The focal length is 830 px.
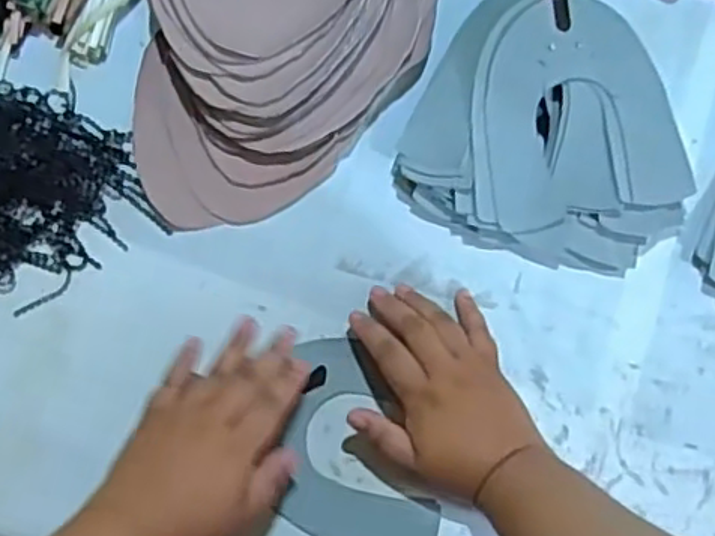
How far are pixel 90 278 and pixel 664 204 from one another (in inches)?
17.00

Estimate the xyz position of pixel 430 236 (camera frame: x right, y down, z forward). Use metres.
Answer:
(0.054, -0.024, 0.633)

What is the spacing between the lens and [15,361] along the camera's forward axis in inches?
23.77

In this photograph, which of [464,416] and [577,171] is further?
[577,171]

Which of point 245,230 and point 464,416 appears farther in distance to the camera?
point 245,230

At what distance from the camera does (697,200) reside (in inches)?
25.42

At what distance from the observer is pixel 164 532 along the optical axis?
481 mm

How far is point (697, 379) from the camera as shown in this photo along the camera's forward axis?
62.3 cm

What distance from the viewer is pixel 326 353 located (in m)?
0.61

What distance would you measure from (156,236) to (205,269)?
4.6cm

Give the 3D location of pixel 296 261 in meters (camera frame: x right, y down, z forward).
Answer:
(-0.046, -0.005, 0.625)

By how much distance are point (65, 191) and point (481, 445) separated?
0.35 meters

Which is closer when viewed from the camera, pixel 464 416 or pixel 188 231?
pixel 464 416

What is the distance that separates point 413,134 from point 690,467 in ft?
1.02

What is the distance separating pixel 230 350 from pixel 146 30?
282 millimetres

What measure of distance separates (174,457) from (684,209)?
0.41 m

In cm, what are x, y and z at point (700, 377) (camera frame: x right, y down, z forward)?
(24.9, 7.9, 62.4)

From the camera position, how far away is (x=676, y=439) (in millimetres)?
612

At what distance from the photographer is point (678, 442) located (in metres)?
0.61

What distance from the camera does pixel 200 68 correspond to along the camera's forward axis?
60.7cm

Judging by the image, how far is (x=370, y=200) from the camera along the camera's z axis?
25.11 inches
